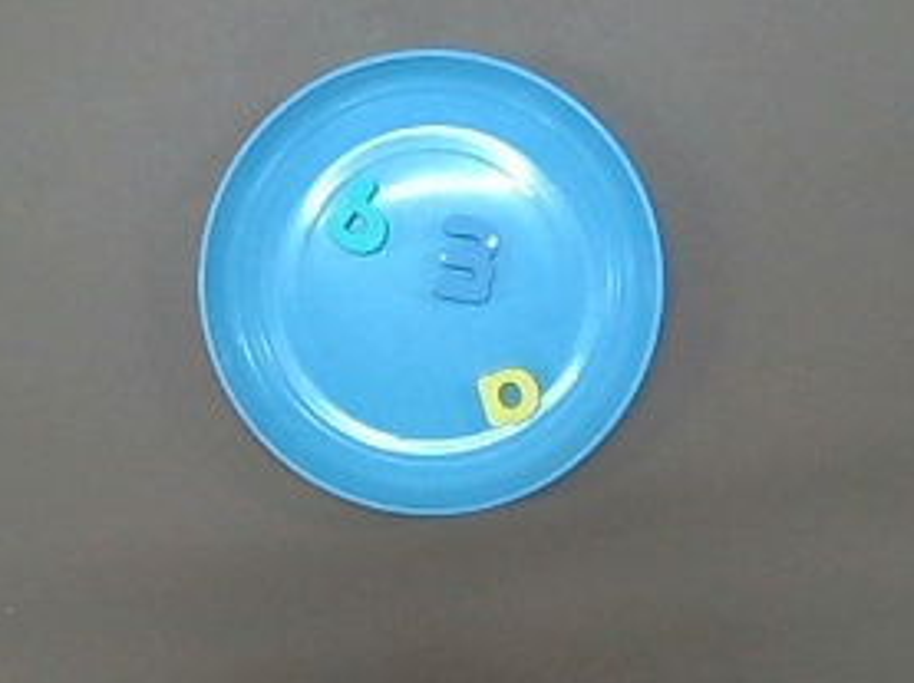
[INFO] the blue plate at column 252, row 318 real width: 19.6 cm
